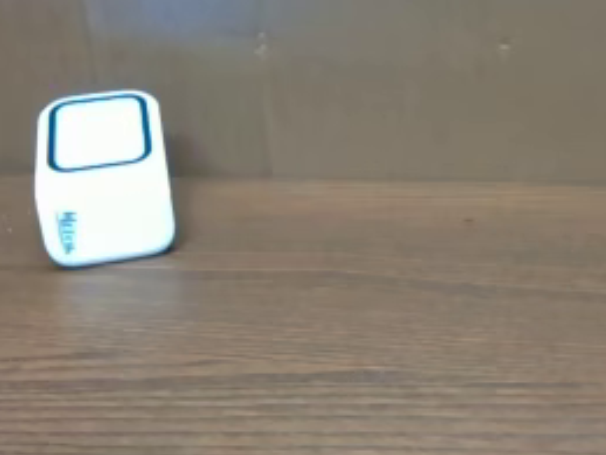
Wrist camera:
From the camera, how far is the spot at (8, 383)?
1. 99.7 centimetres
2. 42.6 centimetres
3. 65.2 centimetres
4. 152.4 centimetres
2
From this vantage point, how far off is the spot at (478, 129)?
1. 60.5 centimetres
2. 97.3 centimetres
1
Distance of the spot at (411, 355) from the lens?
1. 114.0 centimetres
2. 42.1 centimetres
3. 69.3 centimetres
2
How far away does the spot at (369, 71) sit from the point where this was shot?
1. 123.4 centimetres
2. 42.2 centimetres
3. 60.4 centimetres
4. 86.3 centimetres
3
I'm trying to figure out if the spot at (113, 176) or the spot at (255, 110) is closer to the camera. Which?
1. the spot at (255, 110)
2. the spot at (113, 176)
2
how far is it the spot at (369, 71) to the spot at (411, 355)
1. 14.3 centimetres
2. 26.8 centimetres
2
